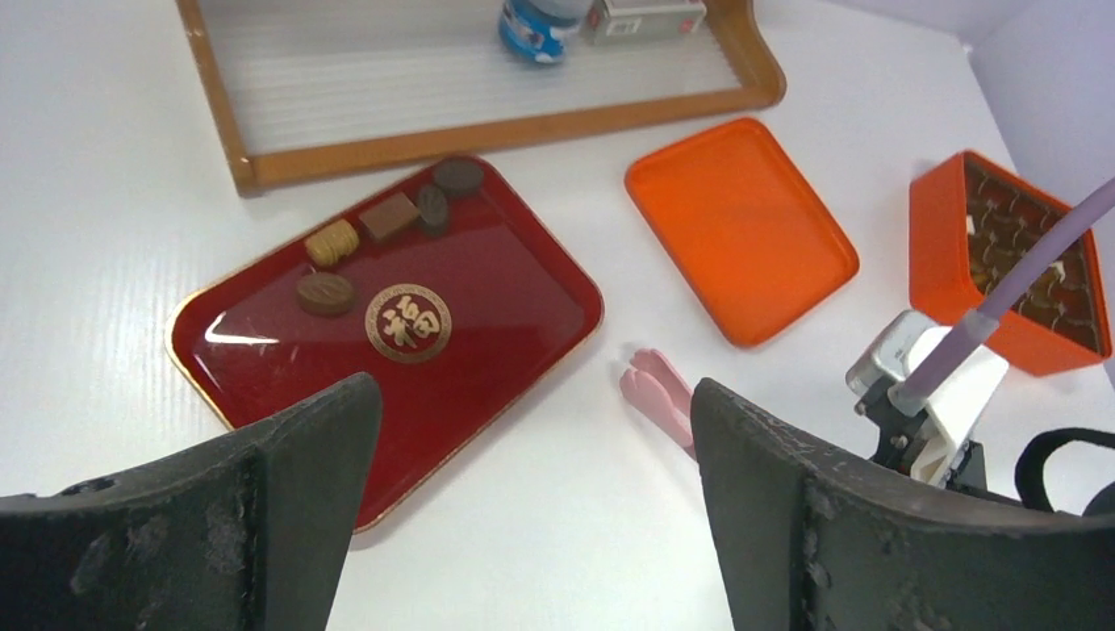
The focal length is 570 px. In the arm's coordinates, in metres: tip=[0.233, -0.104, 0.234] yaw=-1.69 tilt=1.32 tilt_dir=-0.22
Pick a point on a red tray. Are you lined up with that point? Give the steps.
Red tray: pixel (260, 354)
Spot straight below the gripper: (417, 484)
Offset right in the image ≈ -0.099 m
Offset up in the image ≈ 0.070 m
Image right, in the arm's axes = (cos(yaw), sin(yaw)) = (cos(-1.69), sin(-1.69)) = (-0.119, -0.993)
Image up, in the arm's axes = (-sin(yaw), cos(yaw)) = (0.993, -0.119)
Move = offset right × image right + offset up × image up = -0.099 × (-0.119, -0.993) + 0.070 × (0.993, -0.119) = (0.081, 0.090) m
New position = tip + move = (0.233, -0.104) + (0.081, 0.090) = (0.314, -0.014) m
Length of the move = √(0.081² + 0.090²) = 0.121 m
Lined up (within 0.02 m)? 0.121 ≥ 0.02, so no
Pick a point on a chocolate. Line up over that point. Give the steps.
Chocolate: pixel (326, 295)
Spot straight below the gripper: (417, 484)
Offset right in the image ≈ -0.069 m
Offset up in the image ≈ 0.110 m
Image right, in the arm's axes = (cos(yaw), sin(yaw)) = (cos(-1.69), sin(-1.69)) = (-0.119, -0.993)
Image up, in the arm's axes = (-sin(yaw), cos(yaw)) = (0.993, -0.119)
Move = offset right × image right + offset up × image up = -0.069 × (-0.119, -0.993) + 0.110 × (0.993, -0.119) = (0.117, 0.055) m
New position = tip + move = (0.233, -0.104) + (0.117, 0.055) = (0.350, -0.049) m
Length of the move = √(0.117² + 0.055²) = 0.129 m
Lined up already (within 0.02 m)? 0.129 ≥ 0.02, so no
